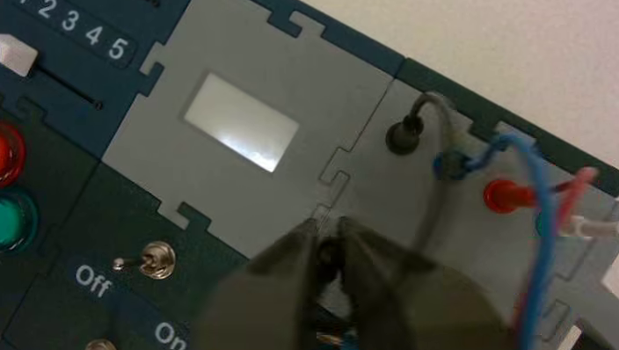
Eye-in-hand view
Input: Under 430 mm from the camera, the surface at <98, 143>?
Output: yes
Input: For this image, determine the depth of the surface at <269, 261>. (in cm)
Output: 10 cm
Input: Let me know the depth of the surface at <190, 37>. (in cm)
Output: 17 cm
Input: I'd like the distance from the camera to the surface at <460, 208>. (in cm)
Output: 15 cm
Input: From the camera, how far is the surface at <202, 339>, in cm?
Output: 7 cm
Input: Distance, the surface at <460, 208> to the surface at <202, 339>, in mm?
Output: 117 mm
